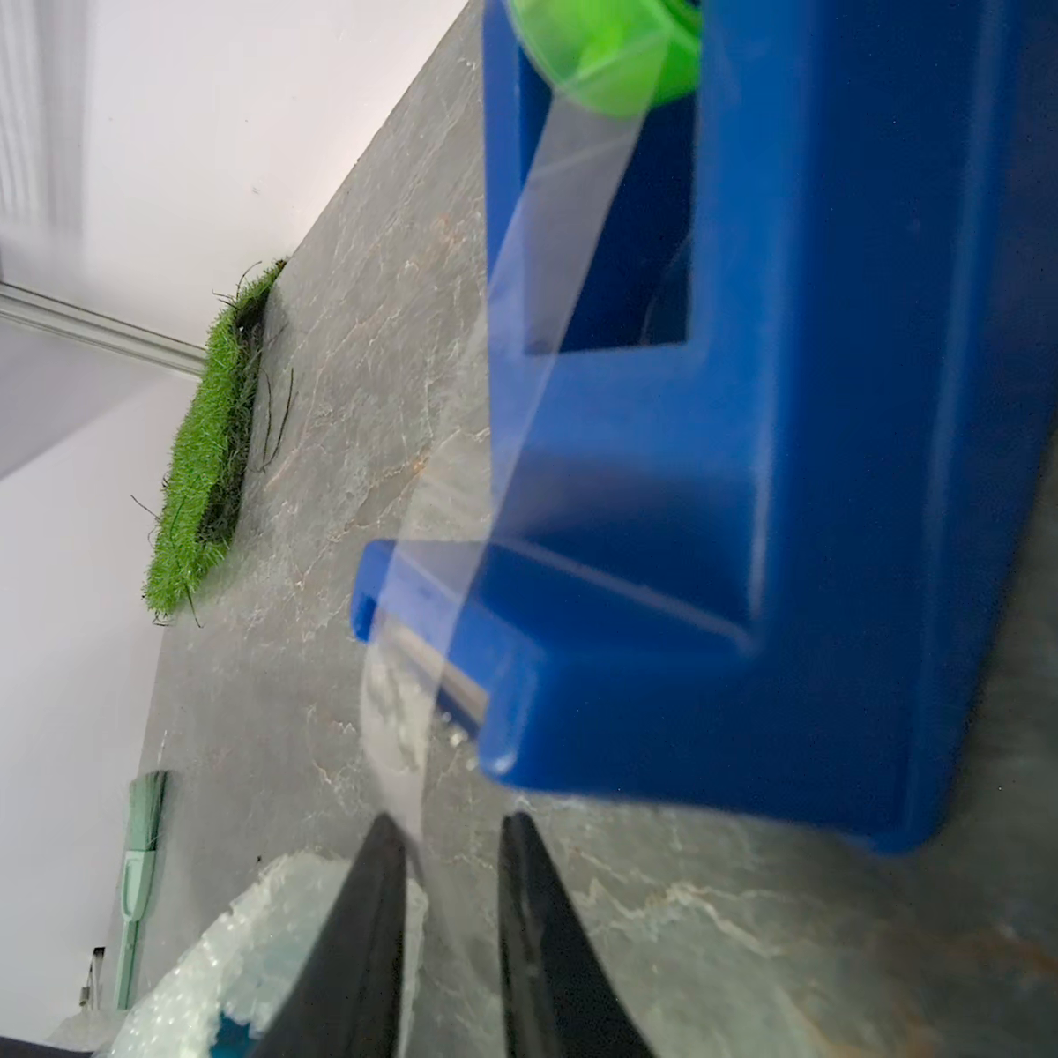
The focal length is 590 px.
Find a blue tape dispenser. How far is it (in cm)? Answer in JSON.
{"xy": [786, 457], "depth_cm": 5.2}
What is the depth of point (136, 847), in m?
0.611
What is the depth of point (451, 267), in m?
0.225
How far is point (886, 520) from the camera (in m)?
0.058
